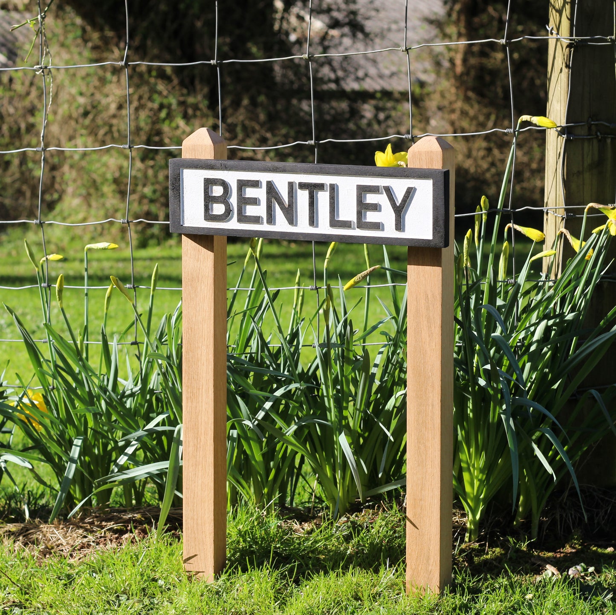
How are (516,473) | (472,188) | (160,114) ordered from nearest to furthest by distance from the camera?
(516,473)
(160,114)
(472,188)

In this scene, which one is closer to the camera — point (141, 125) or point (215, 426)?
point (215, 426)

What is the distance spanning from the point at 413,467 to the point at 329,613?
41 cm

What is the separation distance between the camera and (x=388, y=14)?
26.3m

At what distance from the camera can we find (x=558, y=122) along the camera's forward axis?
176 inches

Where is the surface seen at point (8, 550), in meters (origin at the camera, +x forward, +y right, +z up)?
(4.13, -0.83, -0.68)

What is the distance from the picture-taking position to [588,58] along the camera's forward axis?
433cm

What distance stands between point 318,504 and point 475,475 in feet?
2.39

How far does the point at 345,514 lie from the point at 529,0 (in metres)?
17.9

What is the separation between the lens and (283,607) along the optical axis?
3.56 meters

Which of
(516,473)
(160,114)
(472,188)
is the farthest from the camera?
(472,188)

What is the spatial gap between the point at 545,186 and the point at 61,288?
4.87 feet

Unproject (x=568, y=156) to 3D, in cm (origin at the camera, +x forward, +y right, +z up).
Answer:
(439, 77, 45)

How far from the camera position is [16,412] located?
4.33 m

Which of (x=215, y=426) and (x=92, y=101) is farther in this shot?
(x=92, y=101)

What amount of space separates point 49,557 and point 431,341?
131cm

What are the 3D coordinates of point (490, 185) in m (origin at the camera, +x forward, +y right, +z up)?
(21.45, 2.63, 1.77)

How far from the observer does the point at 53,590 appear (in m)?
3.68

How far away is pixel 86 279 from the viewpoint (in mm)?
4102

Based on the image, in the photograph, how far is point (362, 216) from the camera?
3.38m

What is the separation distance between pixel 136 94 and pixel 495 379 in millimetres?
14388

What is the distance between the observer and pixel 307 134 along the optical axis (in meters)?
18.7

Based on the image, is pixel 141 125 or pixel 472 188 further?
pixel 472 188
